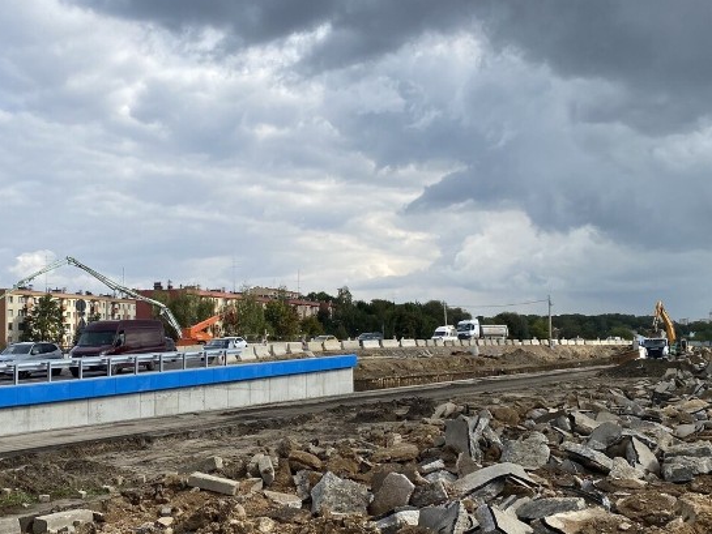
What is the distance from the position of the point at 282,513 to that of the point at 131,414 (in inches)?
670

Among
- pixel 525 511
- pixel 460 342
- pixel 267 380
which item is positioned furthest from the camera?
pixel 460 342

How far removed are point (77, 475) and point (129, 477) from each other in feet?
3.10

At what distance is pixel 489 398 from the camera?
26824 millimetres

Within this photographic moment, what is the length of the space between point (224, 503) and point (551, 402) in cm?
1511

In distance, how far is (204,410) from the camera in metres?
28.4

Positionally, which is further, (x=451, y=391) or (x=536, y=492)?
(x=451, y=391)

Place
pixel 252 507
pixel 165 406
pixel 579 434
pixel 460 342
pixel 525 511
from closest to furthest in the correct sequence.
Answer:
pixel 525 511
pixel 252 507
pixel 579 434
pixel 165 406
pixel 460 342

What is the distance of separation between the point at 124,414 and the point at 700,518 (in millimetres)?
20078

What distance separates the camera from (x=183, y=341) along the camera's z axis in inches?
2196

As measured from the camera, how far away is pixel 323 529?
298 inches

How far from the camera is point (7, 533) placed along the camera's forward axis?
33.3 ft

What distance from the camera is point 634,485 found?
10656 millimetres

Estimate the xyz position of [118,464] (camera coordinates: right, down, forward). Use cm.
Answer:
(-486, 405, 1623)

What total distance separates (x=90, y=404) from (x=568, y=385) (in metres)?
21.6

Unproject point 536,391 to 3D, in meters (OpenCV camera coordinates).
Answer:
(7.68, 5.32, 34.36)

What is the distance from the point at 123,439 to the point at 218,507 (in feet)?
36.9

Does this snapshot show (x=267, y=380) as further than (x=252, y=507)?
Yes

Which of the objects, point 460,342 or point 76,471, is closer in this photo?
point 76,471

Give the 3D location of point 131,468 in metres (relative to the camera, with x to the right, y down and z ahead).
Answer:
(-4.43, 3.98, 15.67)

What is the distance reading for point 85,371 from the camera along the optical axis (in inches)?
996

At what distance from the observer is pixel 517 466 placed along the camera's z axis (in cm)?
1084

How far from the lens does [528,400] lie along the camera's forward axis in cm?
2294
